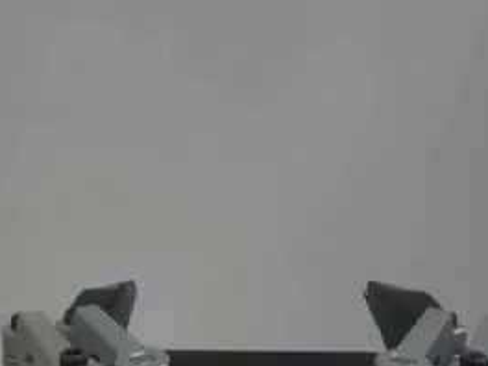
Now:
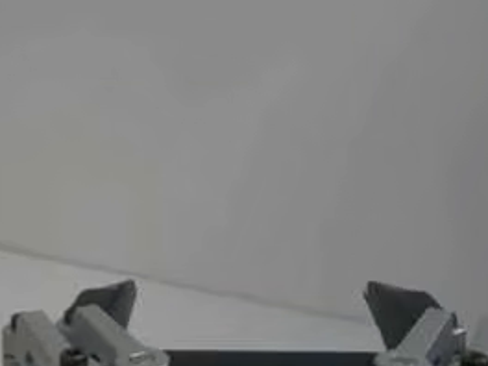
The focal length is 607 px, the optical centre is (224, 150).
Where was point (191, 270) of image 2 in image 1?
[257, 342]
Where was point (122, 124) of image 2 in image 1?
[174, 207]
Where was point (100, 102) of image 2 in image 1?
[150, 188]
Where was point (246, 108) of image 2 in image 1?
[292, 178]
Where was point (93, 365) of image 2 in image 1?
on the gripper
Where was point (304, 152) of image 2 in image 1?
[354, 215]
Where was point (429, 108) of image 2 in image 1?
[474, 158]
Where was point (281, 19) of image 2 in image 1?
[315, 90]
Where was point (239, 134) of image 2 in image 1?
[288, 204]
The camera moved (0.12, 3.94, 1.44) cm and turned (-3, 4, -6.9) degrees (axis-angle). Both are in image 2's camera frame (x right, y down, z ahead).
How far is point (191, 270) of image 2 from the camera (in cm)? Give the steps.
Same point in image 1: (257, 342)
Lens distortion: small
With the camera's turn undone = (257, 342) rotated by (3, -4, 6.9) degrees = (193, 308)
Parallax in y = 308 - 270 = 38 px
Pixels from centre = 308 - 150 = 158 px
Depth = (focal length * move down - pixels from centre * move ahead) / parallax = (607 * 3.94 - 158 * 1.44) / 38 = (2391.58 - 227.52) / 38 = 2164.06 / 38 = 56.9 cm
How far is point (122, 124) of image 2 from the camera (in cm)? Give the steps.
Same point in image 1: (174, 207)
Lens distortion: small
With the camera's turn undone = (174, 207) rotated by (3, -4, 6.9) degrees = (127, 166)
Parallax in y = 166 - 124 = 42 px
Pixels from centre = 166 - 150 = 16 px
Depth = (focal length * move down - pixels from centre * move ahead) / parallax = (607 * 3.94 - 16 * 1.44) / 42 = (2391.58 - 23.04) / 42 = 2368.54 / 42 = 56.4 cm
